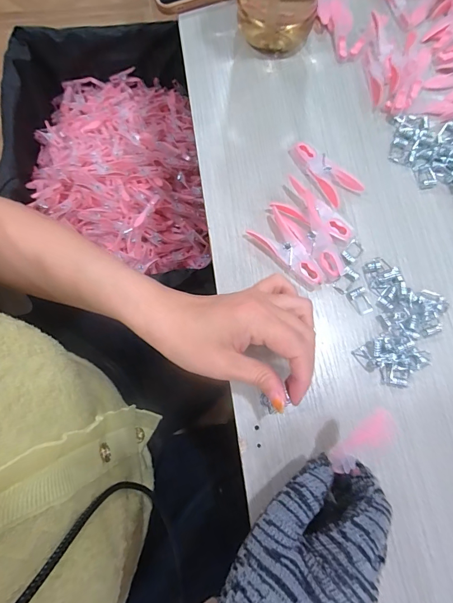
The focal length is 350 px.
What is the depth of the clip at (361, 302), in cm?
30.4
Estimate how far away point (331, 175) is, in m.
0.325
